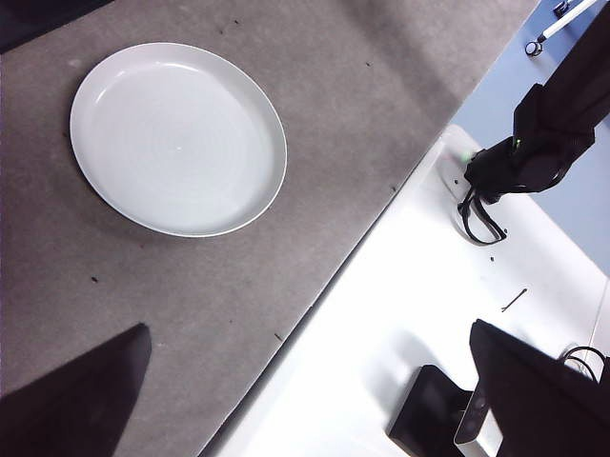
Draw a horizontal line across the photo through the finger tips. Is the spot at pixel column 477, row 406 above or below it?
below
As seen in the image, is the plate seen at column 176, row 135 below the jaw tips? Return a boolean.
false
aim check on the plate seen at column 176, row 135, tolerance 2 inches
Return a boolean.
false
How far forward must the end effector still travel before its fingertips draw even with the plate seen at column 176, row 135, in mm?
roughly 296 millimeters
